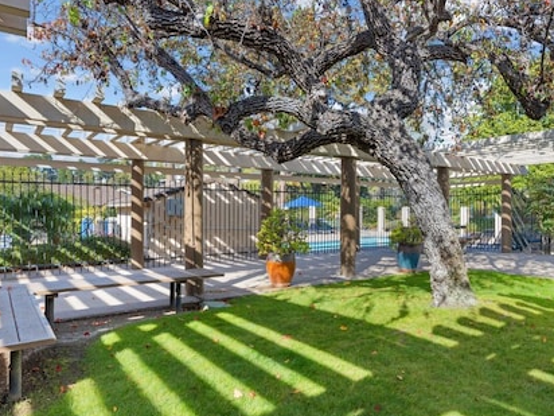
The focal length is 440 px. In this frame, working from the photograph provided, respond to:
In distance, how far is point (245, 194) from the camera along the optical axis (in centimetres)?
1668

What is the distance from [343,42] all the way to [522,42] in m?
2.98

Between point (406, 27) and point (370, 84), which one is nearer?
point (406, 27)

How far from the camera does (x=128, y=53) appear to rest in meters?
7.15

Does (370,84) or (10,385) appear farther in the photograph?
(370,84)

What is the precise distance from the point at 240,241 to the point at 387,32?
10681mm

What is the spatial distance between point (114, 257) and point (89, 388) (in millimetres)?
9560

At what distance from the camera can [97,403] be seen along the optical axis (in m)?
3.60

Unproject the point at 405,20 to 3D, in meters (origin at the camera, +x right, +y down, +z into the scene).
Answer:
(2.29, -3.32, 7.58)

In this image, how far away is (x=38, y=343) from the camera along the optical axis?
3.50 m

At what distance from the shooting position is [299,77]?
668 centimetres

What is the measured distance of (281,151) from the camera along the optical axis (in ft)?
23.1

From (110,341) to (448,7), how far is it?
6985 mm

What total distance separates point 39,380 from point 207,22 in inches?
167

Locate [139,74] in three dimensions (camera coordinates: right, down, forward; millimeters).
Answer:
(-2330, -2285, 7790)

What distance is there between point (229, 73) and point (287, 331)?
5.11 metres

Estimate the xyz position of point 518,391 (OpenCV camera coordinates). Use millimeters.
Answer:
(1998, 1513, 3457)

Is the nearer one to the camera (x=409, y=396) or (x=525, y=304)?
(x=409, y=396)

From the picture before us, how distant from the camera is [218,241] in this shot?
15.7m

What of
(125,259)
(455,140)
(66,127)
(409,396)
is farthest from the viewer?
(125,259)

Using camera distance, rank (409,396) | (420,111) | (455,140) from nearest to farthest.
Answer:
1. (409,396)
2. (420,111)
3. (455,140)

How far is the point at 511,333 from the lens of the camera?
495cm

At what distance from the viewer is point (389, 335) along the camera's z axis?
16.4 ft
